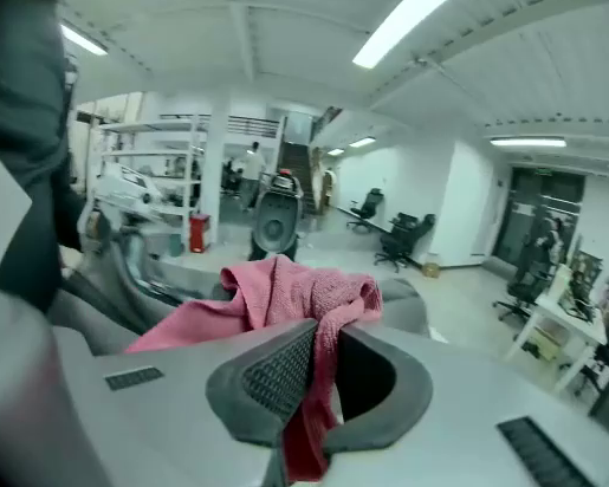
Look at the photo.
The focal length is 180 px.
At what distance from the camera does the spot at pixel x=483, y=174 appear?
around 2.43 meters

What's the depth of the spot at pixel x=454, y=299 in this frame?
around 2.03 meters

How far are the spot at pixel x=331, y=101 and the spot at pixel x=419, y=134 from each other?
around 1.96 meters

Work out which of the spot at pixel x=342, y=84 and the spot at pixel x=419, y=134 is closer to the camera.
the spot at pixel x=342, y=84

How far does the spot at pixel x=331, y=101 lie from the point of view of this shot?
around 2.57 meters

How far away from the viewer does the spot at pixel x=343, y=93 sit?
around 2.53 meters

